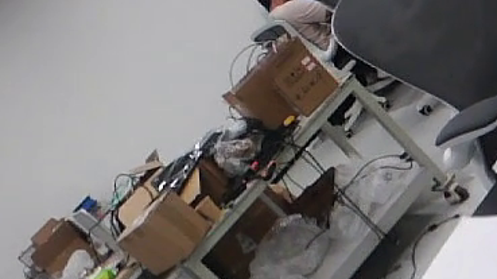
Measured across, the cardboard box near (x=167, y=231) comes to 264 millimetres.
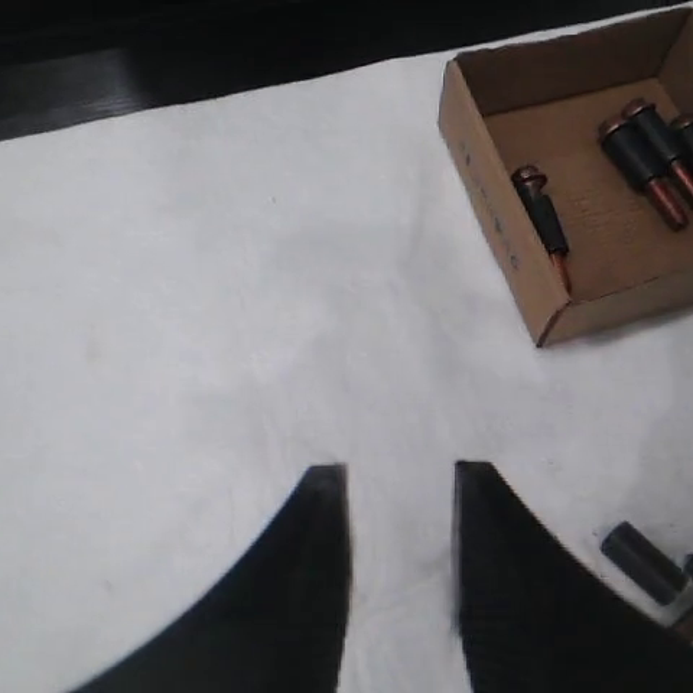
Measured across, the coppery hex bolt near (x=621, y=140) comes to 22 millimetres.
